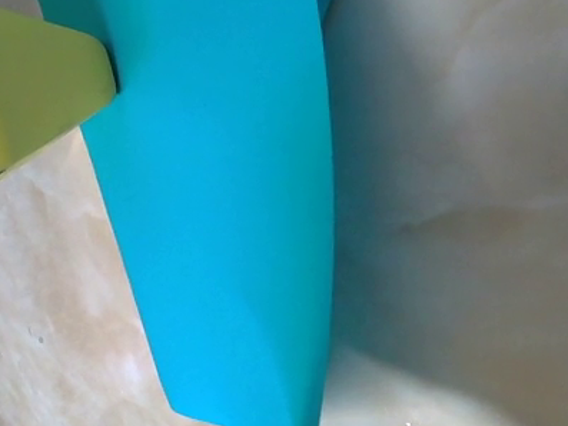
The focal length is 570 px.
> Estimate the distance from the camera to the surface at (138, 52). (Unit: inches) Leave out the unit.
5.0
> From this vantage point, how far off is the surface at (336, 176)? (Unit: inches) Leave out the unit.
4.1
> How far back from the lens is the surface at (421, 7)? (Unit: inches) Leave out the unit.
3.3
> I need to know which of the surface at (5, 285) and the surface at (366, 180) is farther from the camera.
surface at (5, 285)
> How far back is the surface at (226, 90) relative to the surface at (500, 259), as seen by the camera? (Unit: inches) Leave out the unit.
1.0
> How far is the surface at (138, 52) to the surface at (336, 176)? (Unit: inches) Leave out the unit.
2.2
